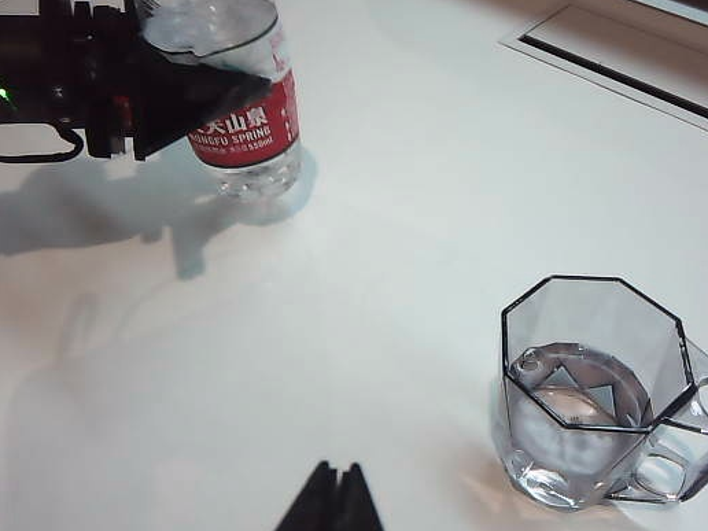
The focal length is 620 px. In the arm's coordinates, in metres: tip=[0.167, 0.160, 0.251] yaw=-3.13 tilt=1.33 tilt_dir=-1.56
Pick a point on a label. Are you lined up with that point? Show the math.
Label: pixel (260, 129)
Spot straight below the gripper: below the picture
Gap right in the picture ≈ -0.084 m
Gap up in the picture ≈ 0.283 m
Picture right, in the arm's axes = (cos(yaw), sin(yaw)) = (cos(-3.13), sin(-3.13)) = (-1.000, -0.012)
Picture up, in the arm's axes = (-sin(yaw), cos(yaw)) = (0.012, -1.000)
Move = gap right * picture right + gap up * picture up = -0.084 * (-1.000, -0.012) + 0.283 * (0.012, -1.000) = (0.087, -0.282) m
Goal = tip + move = (0.167, 0.160) + (0.087, -0.282) = (0.254, -0.122) m
Distance to move = sqrt(0.087^2 + (-0.282)^2) = 0.295 m
Lined up (within 0.02 m)? 0.295 >= 0.02, so no
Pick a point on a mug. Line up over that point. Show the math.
Mug: pixel (616, 410)
Spot straight below the gripper: below the picture
Gap right in the picture ≈ 0.122 m
Gap up in the picture ≈ 0.134 m
Picture right, in the arm's axes = (cos(yaw), sin(yaw)) = (cos(-3.13), sin(-3.13)) = (-1.000, -0.012)
Picture up, in the arm's axes = (-sin(yaw), cos(yaw)) = (0.012, -1.000)
Move = gap right * picture right + gap up * picture up = 0.122 * (-1.000, -0.012) + 0.134 * (0.012, -1.000) = (-0.120, -0.135) m
Goal = tip + move = (0.167, 0.160) + (-0.120, -0.135) = (0.047, 0.025) m
Distance to move = sqrt((-0.120)^2 + (-0.135)^2) = 0.181 m
Lined up before moving (within 0.02 m)? 0.181 >= 0.02, so no
